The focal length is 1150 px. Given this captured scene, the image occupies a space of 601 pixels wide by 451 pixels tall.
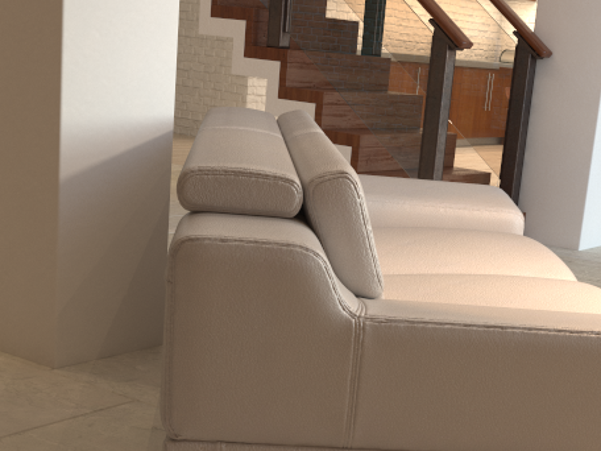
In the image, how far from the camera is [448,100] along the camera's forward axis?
5.70 m

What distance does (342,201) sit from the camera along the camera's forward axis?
7.40 feet

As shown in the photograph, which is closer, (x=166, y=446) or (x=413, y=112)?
(x=166, y=446)

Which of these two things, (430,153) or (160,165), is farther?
(430,153)

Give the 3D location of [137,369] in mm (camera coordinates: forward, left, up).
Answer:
(3405, 479, -428)

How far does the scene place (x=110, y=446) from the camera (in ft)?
9.05

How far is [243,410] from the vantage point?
2.05m

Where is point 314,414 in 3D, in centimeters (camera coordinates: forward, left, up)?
(205, -2, -34)

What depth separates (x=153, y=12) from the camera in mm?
3459

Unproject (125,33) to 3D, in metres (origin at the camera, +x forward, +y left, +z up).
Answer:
(3.39, 0.49, 0.53)

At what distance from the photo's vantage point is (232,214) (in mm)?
2256

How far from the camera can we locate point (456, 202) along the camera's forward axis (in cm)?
402

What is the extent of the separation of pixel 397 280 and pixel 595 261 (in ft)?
10.8

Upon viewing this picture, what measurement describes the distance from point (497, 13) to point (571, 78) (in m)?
7.98

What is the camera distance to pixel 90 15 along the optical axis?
327 centimetres

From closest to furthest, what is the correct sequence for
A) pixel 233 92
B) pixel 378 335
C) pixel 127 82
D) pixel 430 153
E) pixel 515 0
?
pixel 378 335 < pixel 127 82 < pixel 430 153 < pixel 233 92 < pixel 515 0

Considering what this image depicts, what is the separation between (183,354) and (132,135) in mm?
1538

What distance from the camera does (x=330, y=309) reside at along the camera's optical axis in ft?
6.66

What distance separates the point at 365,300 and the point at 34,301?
4.69 ft

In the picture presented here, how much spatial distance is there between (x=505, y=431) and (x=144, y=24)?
1.85 metres

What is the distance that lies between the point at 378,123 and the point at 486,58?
3.19ft

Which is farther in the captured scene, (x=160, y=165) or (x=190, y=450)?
(x=160, y=165)

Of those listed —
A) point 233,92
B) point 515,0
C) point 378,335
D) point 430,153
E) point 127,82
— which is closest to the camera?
point 378,335
